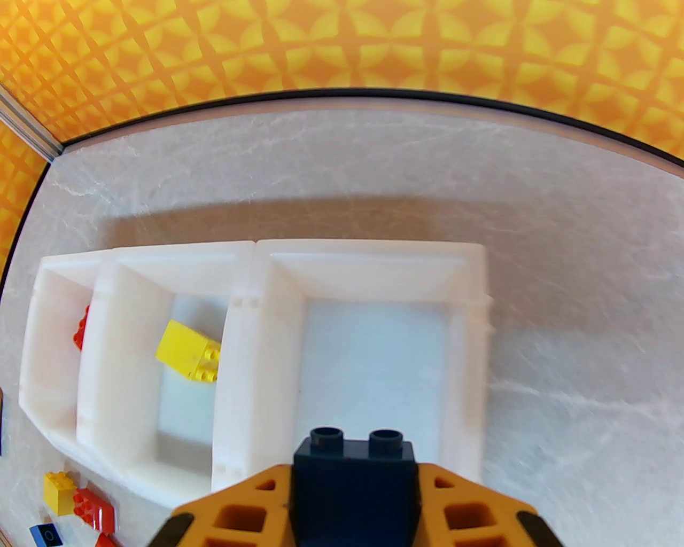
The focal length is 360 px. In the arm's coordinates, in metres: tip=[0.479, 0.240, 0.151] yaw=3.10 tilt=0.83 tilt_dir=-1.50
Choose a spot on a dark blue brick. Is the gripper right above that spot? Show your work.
Dark blue brick: pixel (354, 453)
Where the gripper would land: (354, 472)
Error right in the image ≈ 0.001 m
Error up in the image ≈ 0.006 m
Image right, in the arm's axes = (cos(yaw), sin(yaw)) = (cos(3.10), sin(3.10)) = (-0.999, 0.042)
Image up, in the arm's axes = (-sin(yaw), cos(yaw)) = (-0.042, -0.999)
Move = error right × image right + error up × image up = 0.001 × (-0.999, 0.042) + 0.006 × (-0.042, -0.999) = (-0.001, -0.006) m
New position = tip + move = (0.479, 0.240) + (-0.001, -0.006) = (0.478, 0.234) m
Length of the move = √((-0.001)² + (-0.006)²) = 0.006 m
Lined up (within 0.02 m)? 0.006 < 0.02, so yes
